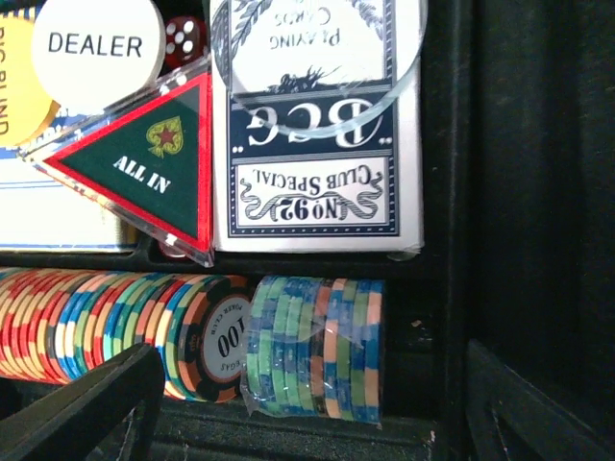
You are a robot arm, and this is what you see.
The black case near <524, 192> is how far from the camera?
Approx. 4 inches.
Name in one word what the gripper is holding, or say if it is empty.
Nothing
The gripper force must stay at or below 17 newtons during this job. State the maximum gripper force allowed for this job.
17 newtons
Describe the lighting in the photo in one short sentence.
The lighting is uneven, with the right side much darker than the left.
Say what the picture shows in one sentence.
A black case holds a poker set with rows of colourful chips, boxed playing cards, red dice and game buttons, with dark gripper fingers at the bottom edge.
